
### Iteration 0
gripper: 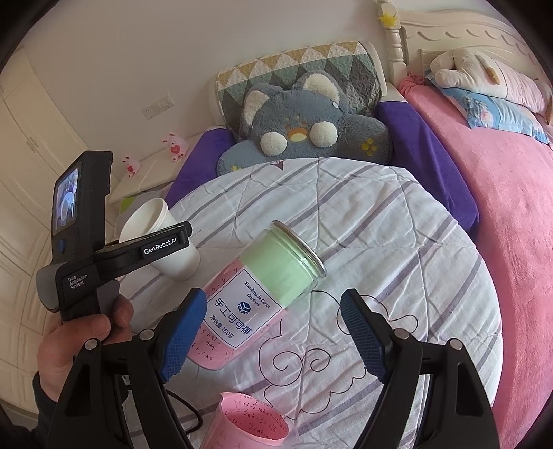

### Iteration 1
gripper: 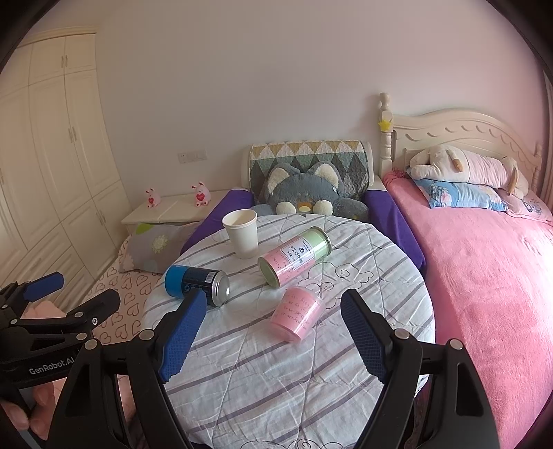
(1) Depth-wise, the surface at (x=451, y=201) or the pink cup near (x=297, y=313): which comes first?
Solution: the pink cup near (x=297, y=313)
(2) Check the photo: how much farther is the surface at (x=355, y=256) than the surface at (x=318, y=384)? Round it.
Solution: 19 cm
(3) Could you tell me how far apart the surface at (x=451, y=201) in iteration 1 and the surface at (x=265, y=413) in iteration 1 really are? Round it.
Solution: 112 cm
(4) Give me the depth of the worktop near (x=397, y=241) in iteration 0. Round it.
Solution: 19 cm
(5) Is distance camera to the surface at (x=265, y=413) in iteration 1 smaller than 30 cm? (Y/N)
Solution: Y
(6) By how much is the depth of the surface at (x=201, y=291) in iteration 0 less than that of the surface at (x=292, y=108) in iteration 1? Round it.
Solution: 98 cm
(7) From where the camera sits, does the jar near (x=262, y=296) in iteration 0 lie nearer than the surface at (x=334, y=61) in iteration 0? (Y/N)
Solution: Y
